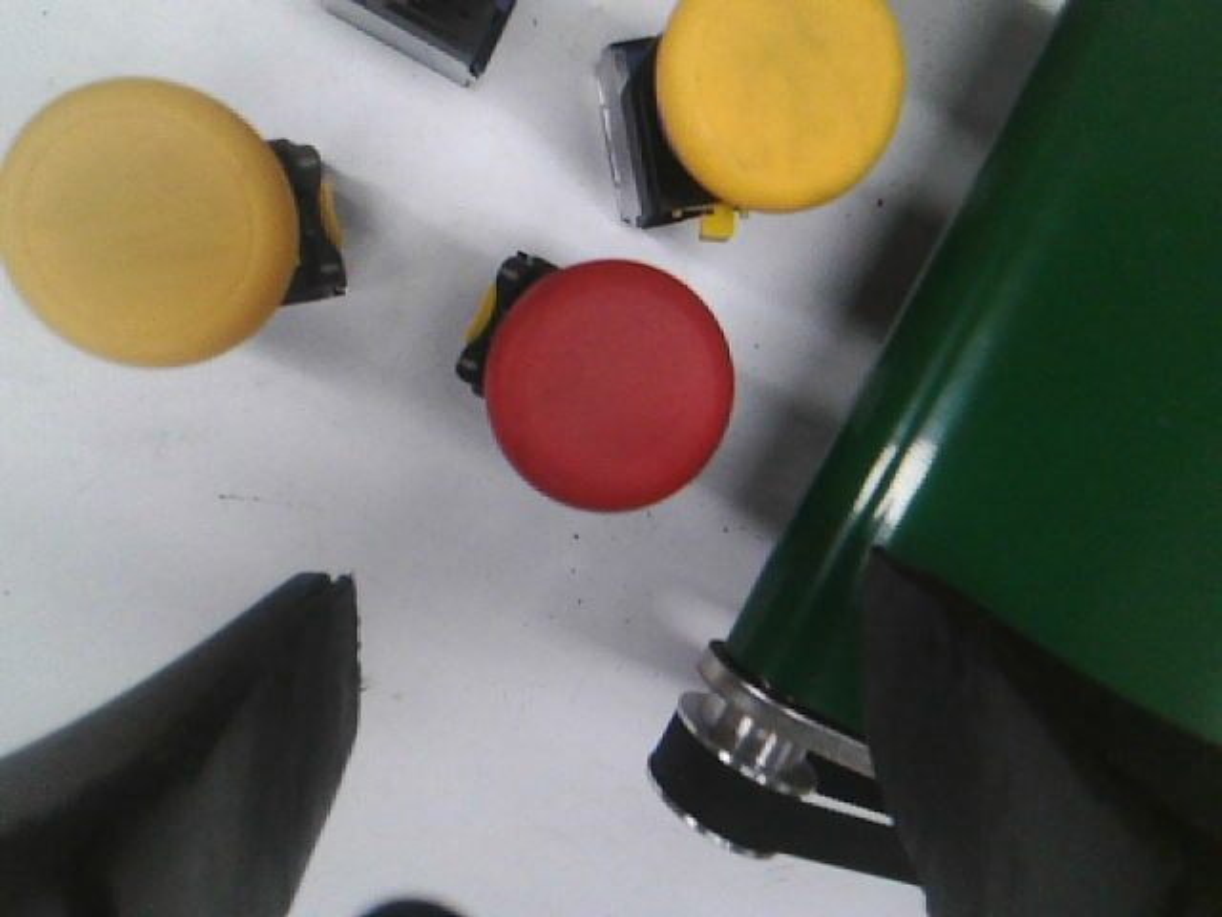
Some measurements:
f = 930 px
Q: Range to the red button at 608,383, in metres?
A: Roughly 0.140 metres.
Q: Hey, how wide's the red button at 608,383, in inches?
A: Roughly 1.5 inches.
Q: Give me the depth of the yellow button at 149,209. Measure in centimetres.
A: Somewhere near 12.5 centimetres.
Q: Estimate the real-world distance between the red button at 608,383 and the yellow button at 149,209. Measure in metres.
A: 0.066 metres or so.
